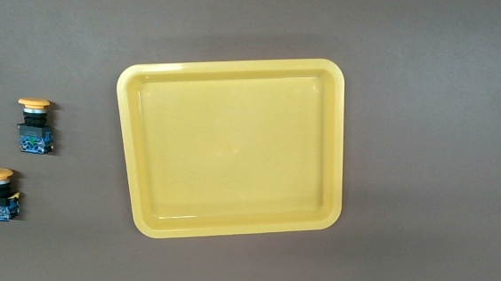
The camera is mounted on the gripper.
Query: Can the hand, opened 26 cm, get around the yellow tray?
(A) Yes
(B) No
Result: (B)
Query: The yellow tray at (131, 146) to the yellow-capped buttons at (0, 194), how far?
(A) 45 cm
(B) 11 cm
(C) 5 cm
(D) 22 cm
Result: (D)
